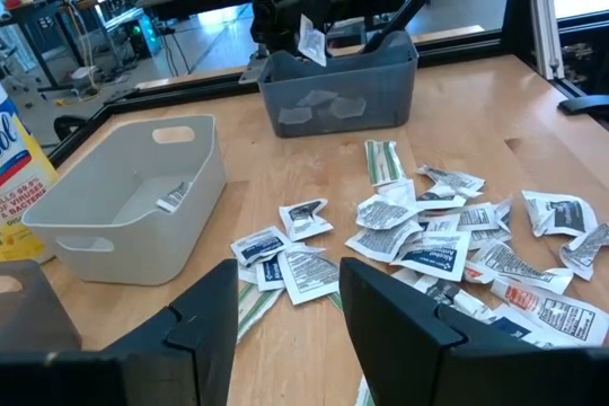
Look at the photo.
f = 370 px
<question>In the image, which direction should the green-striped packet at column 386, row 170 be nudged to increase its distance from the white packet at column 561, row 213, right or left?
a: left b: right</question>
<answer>a</answer>
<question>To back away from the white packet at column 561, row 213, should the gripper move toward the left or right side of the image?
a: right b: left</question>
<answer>b</answer>
